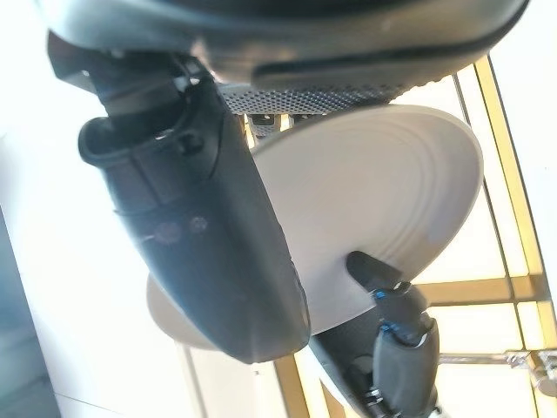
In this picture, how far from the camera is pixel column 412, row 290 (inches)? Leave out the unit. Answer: 6.9
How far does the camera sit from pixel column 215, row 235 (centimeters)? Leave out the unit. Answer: 6.6
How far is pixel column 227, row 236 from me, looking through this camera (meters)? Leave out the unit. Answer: 0.067
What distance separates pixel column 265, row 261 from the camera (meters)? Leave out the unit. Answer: 0.075
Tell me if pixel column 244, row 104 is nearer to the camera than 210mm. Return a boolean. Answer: True
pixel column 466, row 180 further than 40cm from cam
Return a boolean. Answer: False
